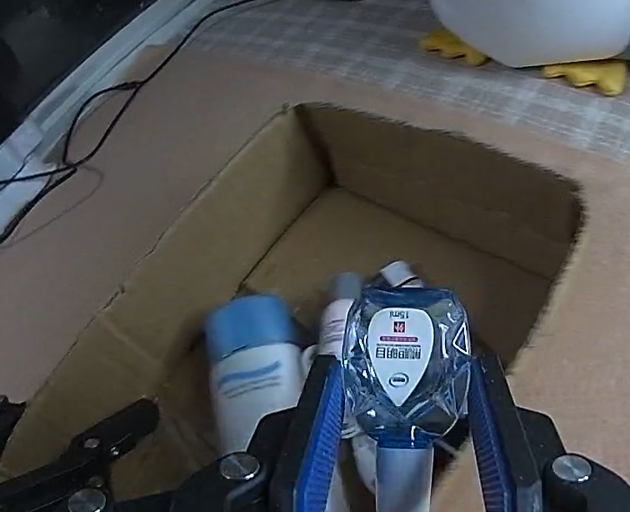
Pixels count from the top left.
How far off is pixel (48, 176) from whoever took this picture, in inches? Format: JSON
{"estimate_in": 18.2}

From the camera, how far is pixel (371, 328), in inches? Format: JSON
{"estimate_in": 4.5}

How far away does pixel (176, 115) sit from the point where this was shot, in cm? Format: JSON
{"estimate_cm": 43.3}

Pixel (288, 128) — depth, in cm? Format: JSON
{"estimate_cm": 26.8}

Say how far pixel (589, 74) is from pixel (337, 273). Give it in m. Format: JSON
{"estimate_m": 0.202}

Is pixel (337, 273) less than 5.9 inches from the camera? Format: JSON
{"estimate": false}

